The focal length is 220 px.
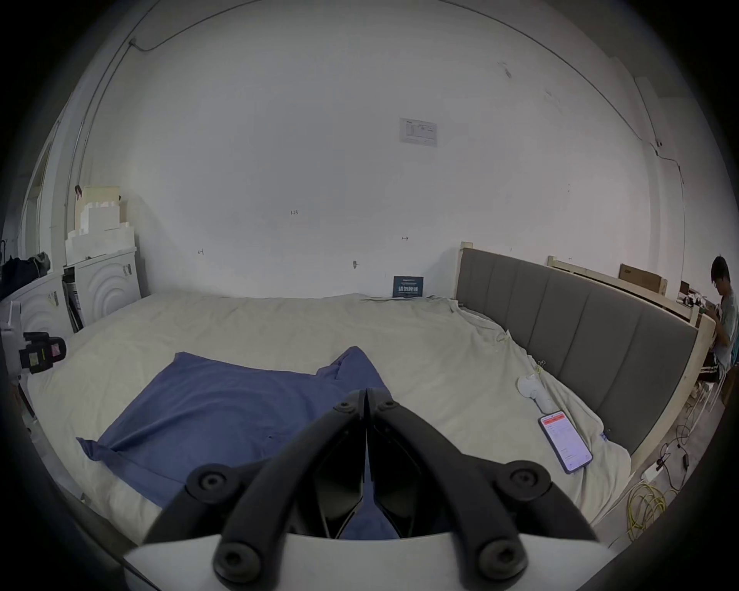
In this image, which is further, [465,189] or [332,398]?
[465,189]

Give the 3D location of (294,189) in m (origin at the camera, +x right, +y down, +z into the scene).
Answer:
(-0.410, -0.575, 1.052)

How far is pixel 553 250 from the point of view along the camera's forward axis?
1.26m

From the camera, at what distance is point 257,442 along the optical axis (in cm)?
31.0

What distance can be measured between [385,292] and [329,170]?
75.5cm

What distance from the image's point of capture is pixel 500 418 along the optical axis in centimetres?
38.1

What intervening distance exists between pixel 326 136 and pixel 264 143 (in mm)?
360

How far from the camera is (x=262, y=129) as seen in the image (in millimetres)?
917

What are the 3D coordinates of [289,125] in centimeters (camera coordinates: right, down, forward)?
(-45.1, -95.6, 93.0)

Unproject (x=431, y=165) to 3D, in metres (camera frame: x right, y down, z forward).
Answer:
(0.345, -0.737, 1.062)

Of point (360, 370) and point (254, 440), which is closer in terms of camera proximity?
point (254, 440)

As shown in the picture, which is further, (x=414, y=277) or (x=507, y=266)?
(x=414, y=277)

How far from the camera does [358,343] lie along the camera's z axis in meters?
0.69

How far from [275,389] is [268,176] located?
3.608 feet

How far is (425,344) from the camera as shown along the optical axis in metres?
0.69

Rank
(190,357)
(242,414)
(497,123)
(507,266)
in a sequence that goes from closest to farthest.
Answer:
(242,414)
(190,357)
(507,266)
(497,123)

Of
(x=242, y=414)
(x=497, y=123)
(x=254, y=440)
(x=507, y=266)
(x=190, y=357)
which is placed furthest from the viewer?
(x=497, y=123)

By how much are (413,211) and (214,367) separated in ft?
3.76

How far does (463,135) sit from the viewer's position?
39.54 inches

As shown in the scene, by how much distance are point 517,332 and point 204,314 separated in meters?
1.29

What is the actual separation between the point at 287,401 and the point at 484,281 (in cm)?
87.5

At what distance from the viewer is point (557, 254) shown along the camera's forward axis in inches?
49.97

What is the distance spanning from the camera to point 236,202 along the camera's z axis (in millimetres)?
1033
